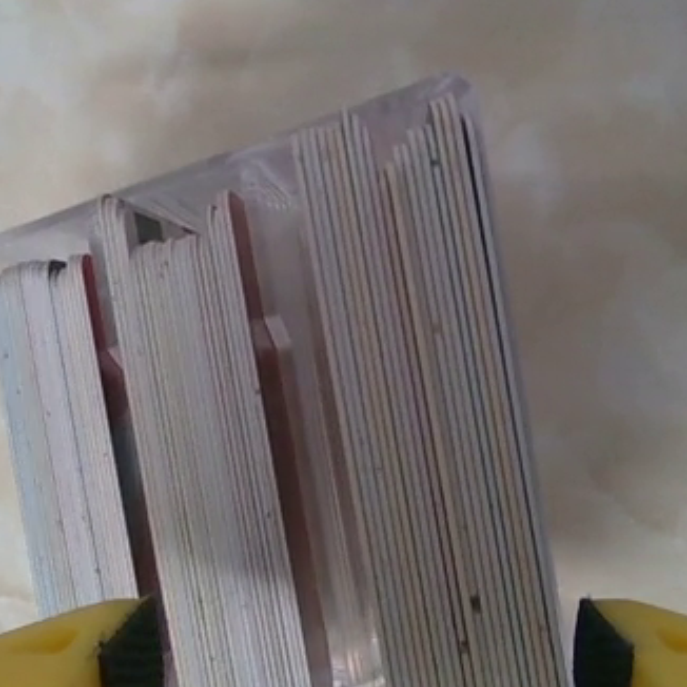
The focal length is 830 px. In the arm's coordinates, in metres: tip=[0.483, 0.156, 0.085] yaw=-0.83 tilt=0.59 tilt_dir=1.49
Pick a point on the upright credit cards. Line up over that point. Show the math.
Upright credit cards: at (403, 405)
Spot straight below the gripper: (374, 634)
Error right in the picture ≈ 0.004 m
Error up in the picture ≈ 0.026 m
Picture right, in the arm's axes = (cos(yaw), sin(yaw)) = (cos(-0.83), sin(-0.83)) = (0.675, -0.738)
Picture up, in the arm's axes = (-sin(yaw), cos(yaw)) = (0.738, 0.675)
Move = error right * picture right + error up * picture up = 0.004 * (0.675, -0.738) + 0.026 * (0.738, 0.675) = (0.022, 0.015) m
Goal = tip + move = (0.483, 0.156) + (0.022, 0.015) = (0.505, 0.171) m
Distance to move = sqrt(0.022^2 + 0.015^2) = 0.027 m
Lined up already (within 0.02 m)? 0.027 >= 0.02, so no
